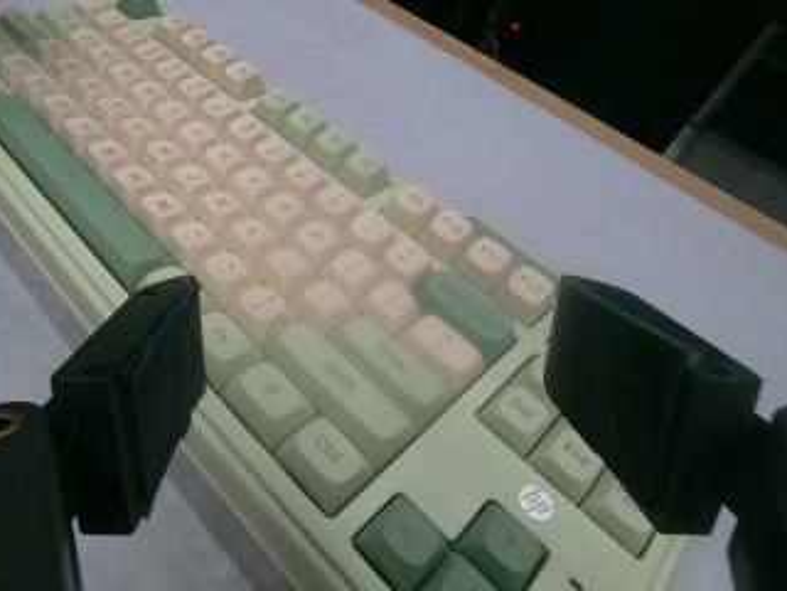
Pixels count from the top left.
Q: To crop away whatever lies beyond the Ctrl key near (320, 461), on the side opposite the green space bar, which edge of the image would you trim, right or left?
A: Right
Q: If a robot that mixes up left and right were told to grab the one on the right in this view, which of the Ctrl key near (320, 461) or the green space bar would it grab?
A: The green space bar
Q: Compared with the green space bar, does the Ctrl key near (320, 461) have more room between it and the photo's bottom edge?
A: No
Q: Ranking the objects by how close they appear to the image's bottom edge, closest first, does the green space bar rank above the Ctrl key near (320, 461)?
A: No
